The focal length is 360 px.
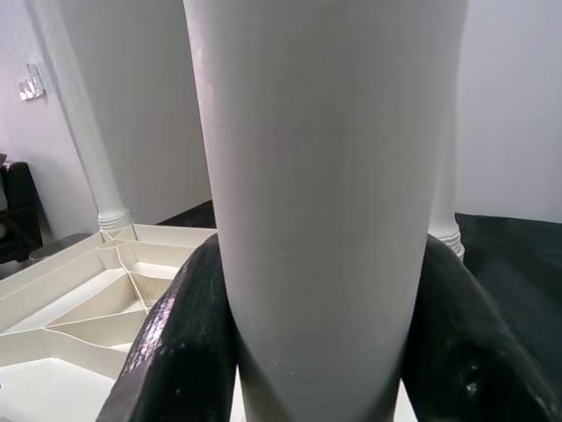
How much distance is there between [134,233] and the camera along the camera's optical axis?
500 millimetres

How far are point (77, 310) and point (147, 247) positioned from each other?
0.138 meters

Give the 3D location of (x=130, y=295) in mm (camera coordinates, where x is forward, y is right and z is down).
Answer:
(387, -165, 99)

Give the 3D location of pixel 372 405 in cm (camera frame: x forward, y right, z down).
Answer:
(6.3, 1.6, 3.6)

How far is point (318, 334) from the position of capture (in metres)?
0.056

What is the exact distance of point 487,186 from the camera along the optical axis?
0.504m

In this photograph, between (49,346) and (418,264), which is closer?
(418,264)

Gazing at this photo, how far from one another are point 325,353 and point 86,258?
0.474 metres

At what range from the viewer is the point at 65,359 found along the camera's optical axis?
29.9cm

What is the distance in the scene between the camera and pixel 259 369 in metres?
0.062

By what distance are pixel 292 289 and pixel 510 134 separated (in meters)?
0.532

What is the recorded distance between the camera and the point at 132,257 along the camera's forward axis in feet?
1.548

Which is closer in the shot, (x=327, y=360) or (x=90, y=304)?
(x=327, y=360)

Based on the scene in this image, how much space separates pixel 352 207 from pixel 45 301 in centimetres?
46.2

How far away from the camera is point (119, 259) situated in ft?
1.523

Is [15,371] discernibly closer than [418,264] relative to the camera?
No

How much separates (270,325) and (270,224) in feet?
0.056

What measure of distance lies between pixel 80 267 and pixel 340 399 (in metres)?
0.468

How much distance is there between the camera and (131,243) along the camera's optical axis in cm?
47.7

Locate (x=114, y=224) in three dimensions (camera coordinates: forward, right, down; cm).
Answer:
(50.8, -24.0, 2.7)

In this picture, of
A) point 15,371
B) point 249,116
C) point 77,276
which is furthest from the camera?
point 77,276

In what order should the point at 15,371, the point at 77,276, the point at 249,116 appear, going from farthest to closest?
the point at 77,276 > the point at 15,371 > the point at 249,116

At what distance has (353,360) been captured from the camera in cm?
5.8
